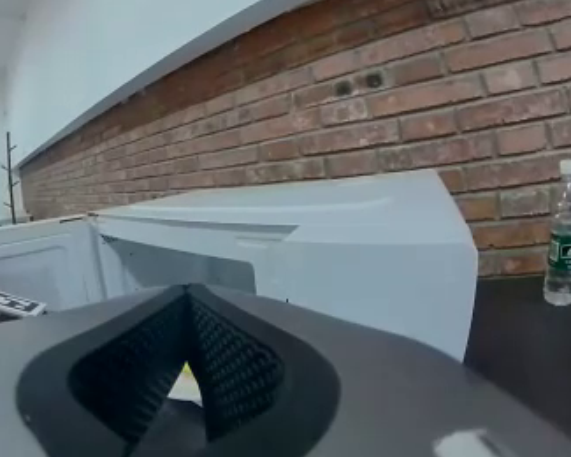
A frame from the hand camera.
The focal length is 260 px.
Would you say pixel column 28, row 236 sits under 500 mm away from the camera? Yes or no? yes
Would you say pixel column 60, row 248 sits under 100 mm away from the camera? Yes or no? no
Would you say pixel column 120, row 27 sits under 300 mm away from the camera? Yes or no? no
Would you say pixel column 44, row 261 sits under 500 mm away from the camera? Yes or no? yes
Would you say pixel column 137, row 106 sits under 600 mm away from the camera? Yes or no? no
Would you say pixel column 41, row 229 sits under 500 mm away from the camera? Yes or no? yes
